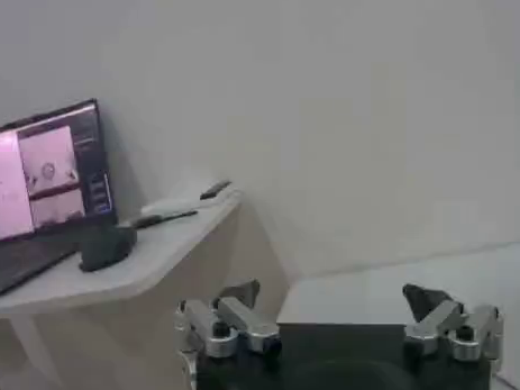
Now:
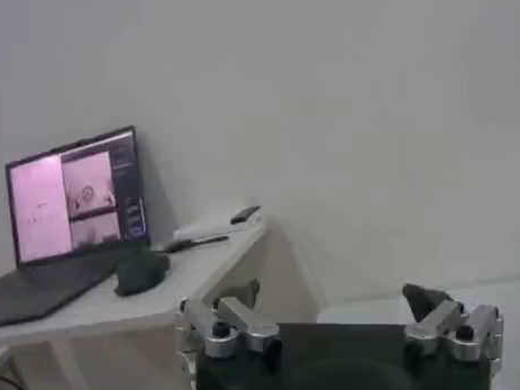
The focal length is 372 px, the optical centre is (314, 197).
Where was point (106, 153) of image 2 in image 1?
[66, 128]
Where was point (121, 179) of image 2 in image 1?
[85, 154]
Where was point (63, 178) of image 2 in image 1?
[20, 155]
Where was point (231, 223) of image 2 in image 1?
[201, 198]
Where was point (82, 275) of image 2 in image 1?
[44, 254]
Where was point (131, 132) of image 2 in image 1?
[94, 105]
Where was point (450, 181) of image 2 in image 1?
[419, 154]
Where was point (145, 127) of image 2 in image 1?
[108, 100]
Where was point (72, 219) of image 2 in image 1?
[32, 198]
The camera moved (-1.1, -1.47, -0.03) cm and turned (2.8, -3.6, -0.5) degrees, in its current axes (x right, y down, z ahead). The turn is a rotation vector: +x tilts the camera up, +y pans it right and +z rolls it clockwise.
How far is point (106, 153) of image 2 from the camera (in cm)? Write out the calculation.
Same point in image 1: (66, 128)
Lens distortion: small
With the camera's turn undone = (66, 128) rotated by (-2.8, 3.6, 0.5) degrees = (101, 147)
Disparity in y = 147 - 153 = -6 px, too small to triangulate
Depth: about 79.6 cm
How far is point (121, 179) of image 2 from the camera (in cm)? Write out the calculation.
Same point in image 1: (85, 154)
Lens distortion: small
With the camera's turn undone = (85, 154) rotated by (-2.8, 3.6, 0.5) degrees = (117, 172)
Disparity in y = 172 - 179 = -7 px, too small to triangulate
Depth: about 78.1 cm
